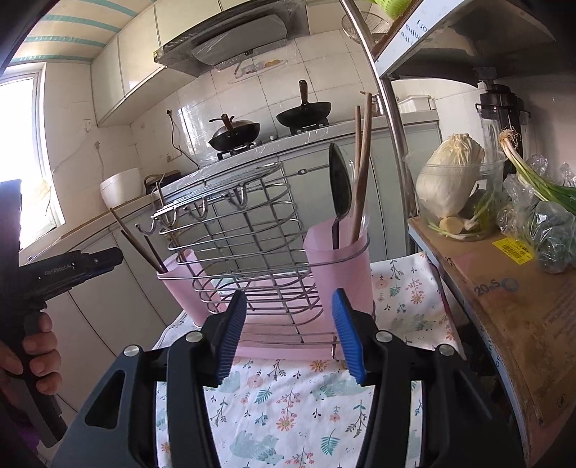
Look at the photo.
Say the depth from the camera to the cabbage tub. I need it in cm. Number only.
30.7

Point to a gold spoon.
Not in frame.

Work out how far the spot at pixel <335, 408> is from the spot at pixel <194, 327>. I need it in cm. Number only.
31.2

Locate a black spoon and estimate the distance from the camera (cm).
<340, 187>, 13.5 centimeters

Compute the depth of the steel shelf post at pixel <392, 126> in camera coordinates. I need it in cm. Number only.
42.4

